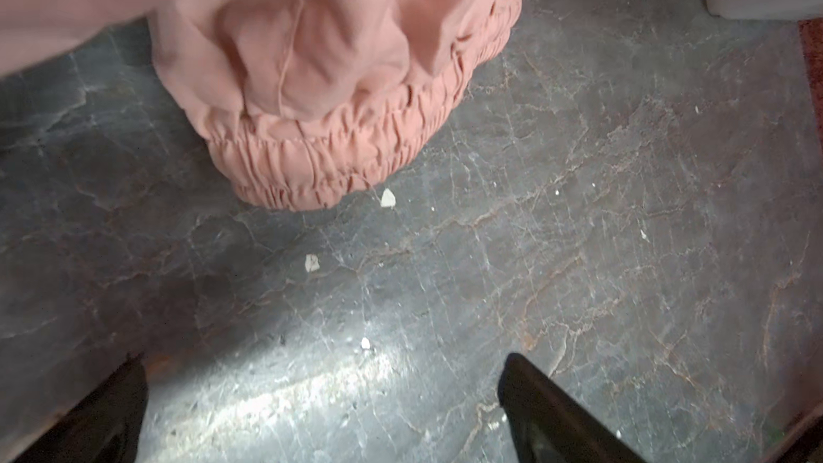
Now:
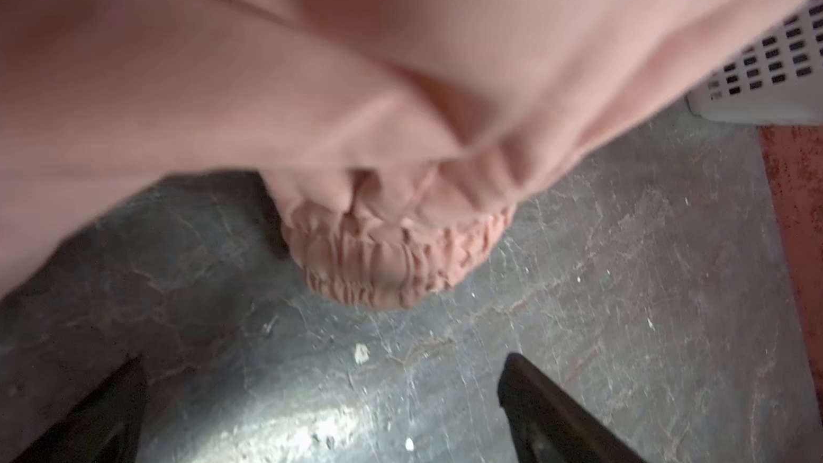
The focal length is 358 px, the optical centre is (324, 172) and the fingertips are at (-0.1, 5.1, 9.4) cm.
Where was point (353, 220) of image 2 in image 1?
[249, 119]
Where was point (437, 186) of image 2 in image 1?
[296, 67]
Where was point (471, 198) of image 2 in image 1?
[323, 72]
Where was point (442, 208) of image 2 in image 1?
[302, 87]
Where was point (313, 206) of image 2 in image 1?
[215, 112]
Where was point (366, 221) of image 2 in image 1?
[259, 118]
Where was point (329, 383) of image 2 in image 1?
[280, 288]
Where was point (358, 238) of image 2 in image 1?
[260, 137]
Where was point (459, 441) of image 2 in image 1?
[418, 342]
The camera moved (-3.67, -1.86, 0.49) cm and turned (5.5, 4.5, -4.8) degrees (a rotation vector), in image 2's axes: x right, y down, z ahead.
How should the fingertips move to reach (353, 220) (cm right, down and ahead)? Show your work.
Match in image 1: (249, 119)
Lens distortion: small
With the camera's turn undone = (249, 119) rotated by (-5.5, -4.5, 4.8) degrees = (223, 146)
Parallax in x = 223 - 353 = -130 px
Pixels from centre = 223 - 324 = -101 px
Depth = (focal length * move right - pixels from centre * move ahead) / parallax = (358 * (-3.67) - (-101) * 0.49) / (-130) = (-1313.86 - (-49.49)) / (-130) = -1264.37 / (-130) = 9.7 cm
Right of the camera = (x - centre x) * depth / focal length = (353 - 324) * 9.7 / 358 = 0.8 cm
Down from the camera = (y - centre y) * depth / focal length = (220 - 172) * 9.7 / 358 = 1.3 cm
Offset = (right, down, depth) - fingertips = (0.8, 1.3, 9.7) - (-0.1, 5.1, 9.4) = (0.9, -3.8, 0.3) cm
Between the fingers? no
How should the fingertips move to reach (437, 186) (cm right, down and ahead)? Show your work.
Match in image 1: (296, 67)
Lens distortion: small
With the camera's turn undone = (296, 67) rotated by (-5.5, -4.5, 4.8) degrees = (276, 100)
Parallax in x = 276 - 437 = -161 px
Pixels from centre = 276 - 324 = -48 px
Depth = (focal length * move right - pixels from centre * move ahead) / parallax = (358 * (-3.67) - (-48) * 0.49) / (-161) = (-1313.86 - (-23.52)) / (-161) = -1290.34 / (-161) = 8.0 cm
Right of the camera = (x - centre x) * depth / focal length = (437 - 324) * 8.0 / 358 = 2.5 cm
Down from the camera = (y - centre y) * depth / focal length = (186 - 172) * 8.0 / 358 = 0.3 cm
Offset = (right, down, depth) - fingertips = (2.5, 0.3, 8.0) - (-0.1, 5.1, 9.4) = (2.6, -4.8, -1.4) cm
Between the fingers? no
